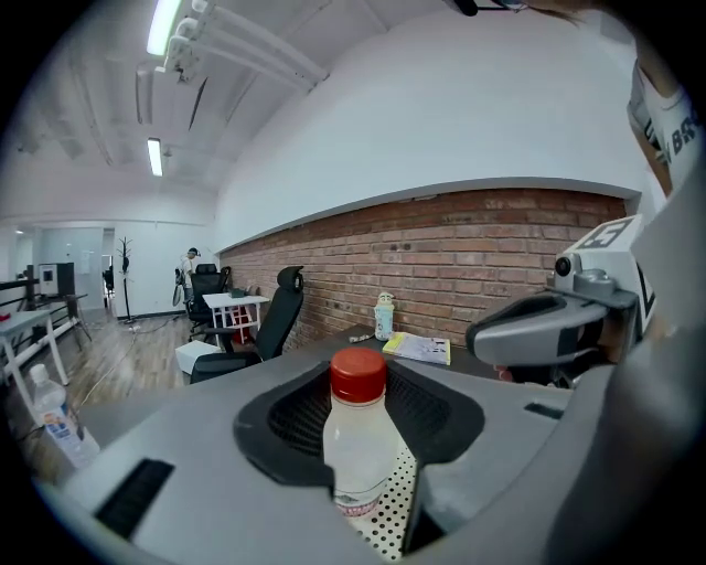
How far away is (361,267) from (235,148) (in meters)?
3.23

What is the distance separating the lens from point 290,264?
1410 millimetres

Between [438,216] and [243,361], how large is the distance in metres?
1.16

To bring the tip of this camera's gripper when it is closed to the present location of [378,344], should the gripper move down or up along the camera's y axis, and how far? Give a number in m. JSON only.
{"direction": "down", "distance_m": 0.231}

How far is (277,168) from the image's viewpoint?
4.311 ft

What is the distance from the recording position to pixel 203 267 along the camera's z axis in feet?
7.25

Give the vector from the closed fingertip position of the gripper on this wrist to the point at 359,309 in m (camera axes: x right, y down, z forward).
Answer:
(0.021, 0.116, 0.876)

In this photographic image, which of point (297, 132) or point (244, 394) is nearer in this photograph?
point (244, 394)

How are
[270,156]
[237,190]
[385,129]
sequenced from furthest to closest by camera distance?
[237,190] → [270,156] → [385,129]

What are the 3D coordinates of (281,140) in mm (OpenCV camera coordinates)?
(-717, -1396, 1288)

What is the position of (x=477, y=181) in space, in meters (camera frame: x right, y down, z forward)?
(0.463, -0.376, 0.490)

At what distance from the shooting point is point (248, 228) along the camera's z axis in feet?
5.65

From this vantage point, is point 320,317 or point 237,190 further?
point 237,190

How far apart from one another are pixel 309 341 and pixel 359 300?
0.63 metres

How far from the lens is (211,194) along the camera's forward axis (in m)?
3.18

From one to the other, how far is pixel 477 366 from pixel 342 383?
0.66 metres

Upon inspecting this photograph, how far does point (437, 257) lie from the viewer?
0.71 metres

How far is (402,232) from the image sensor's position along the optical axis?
80.2cm

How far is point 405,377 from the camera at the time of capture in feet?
0.25

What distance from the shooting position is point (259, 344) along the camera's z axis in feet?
3.43

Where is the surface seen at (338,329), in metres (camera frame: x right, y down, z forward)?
(-0.109, 0.325, 1.096)

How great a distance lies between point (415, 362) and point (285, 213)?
1.31 meters

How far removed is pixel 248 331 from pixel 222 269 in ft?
5.20

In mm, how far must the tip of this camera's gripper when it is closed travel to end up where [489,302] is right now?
728

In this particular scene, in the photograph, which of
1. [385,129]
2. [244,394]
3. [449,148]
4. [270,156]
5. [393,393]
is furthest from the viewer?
[270,156]

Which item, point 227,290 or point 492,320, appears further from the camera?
point 227,290

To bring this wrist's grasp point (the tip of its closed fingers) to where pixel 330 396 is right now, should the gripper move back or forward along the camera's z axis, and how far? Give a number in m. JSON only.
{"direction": "back", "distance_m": 0.020}
